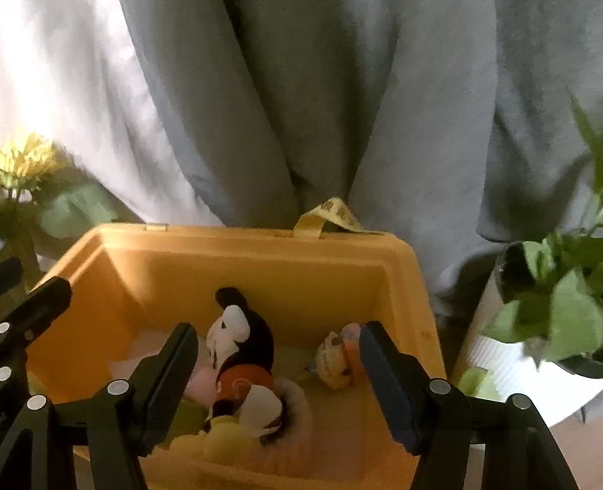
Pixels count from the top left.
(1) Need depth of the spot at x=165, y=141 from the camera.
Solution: Approx. 31.1 centimeters.
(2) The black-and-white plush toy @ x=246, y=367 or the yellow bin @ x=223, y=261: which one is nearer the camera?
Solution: The black-and-white plush toy.
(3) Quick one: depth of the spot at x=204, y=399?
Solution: Approx. 21.8 centimeters.
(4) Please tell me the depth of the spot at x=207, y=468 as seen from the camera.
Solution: Approx. 9.5 centimeters.
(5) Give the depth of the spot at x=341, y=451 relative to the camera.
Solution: Approx. 21.2 centimeters.
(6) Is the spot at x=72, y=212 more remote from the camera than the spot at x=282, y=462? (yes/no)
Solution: Yes.
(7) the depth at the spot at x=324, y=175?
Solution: Approx. 26.3 centimeters.
